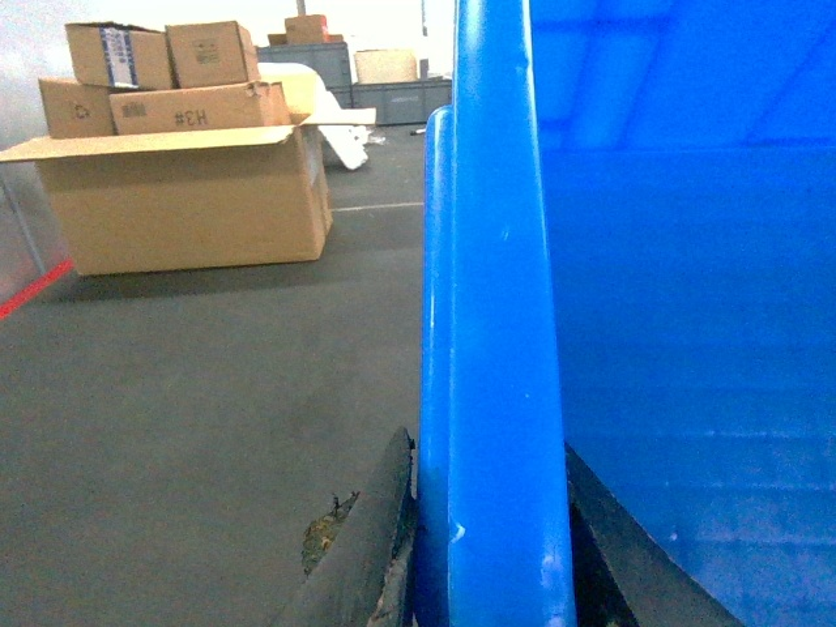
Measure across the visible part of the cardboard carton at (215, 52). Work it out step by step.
Actual span ≈ 14.2 cm
Opposite edges: (173, 57), (254, 49)
Span in the image = √((254 − 173)² + (57 − 49)²) = 81 px
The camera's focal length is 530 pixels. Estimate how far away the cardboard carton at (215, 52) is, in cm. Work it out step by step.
Distance from the camera = focal length × actual span / span in the image = 530 × 14.2 / 81 = 92.9 cm
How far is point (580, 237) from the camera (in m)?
0.260
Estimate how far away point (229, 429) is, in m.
0.586
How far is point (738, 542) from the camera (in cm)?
20.9
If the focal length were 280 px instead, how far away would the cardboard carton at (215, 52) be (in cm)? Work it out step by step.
Distance from the camera = focal length × actual span / span in the image = 280 × 14.2 / 81 = 49.1 cm
